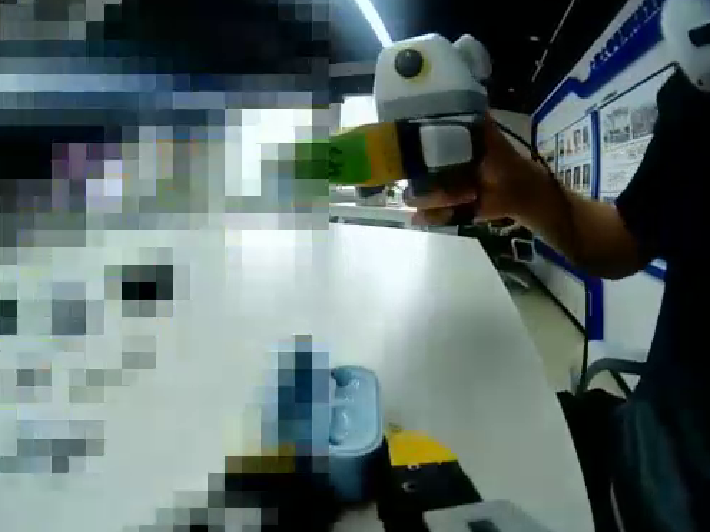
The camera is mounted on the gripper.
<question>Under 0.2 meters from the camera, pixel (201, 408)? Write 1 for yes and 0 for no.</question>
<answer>1</answer>
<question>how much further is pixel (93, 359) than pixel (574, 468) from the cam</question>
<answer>0.054 meters.</answer>
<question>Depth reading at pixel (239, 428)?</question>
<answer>0.117 meters.</answer>
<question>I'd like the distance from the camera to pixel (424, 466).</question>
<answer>0.072 meters.</answer>
